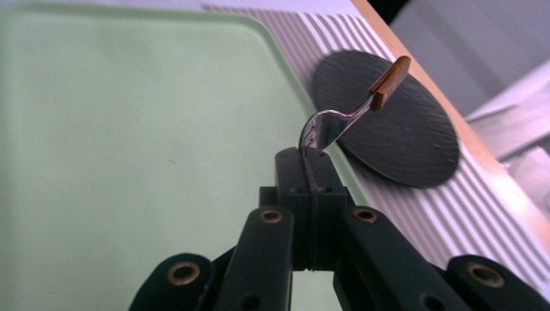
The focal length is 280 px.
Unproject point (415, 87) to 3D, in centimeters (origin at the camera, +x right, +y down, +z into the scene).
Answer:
(20.0, -9.6, 39.7)

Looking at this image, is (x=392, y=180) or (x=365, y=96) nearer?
(x=392, y=180)

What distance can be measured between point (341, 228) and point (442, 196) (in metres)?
0.310

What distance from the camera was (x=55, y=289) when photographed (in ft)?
0.534

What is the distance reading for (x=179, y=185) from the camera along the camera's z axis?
22.1cm

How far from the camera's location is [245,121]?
28.0cm

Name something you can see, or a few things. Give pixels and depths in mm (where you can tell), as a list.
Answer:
- spoon (344, 117)
- dark round plate (396, 130): 341 mm
- green tray (130, 130): 232 mm
- striped mat (479, 214): 334 mm

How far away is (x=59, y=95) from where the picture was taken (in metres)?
0.226

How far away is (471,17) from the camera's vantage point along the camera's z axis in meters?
1.150

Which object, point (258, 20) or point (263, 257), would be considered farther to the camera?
point (258, 20)

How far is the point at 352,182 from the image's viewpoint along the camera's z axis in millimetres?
273

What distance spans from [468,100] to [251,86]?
1.292m

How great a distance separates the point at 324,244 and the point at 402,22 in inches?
61.26

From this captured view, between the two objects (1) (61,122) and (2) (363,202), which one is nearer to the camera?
(1) (61,122)

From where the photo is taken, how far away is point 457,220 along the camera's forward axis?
0.314 metres

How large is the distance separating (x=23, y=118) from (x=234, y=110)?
164mm

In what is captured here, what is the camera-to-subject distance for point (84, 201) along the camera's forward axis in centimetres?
19.2

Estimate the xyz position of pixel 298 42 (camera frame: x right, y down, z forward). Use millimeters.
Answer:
(34, -156, 387)
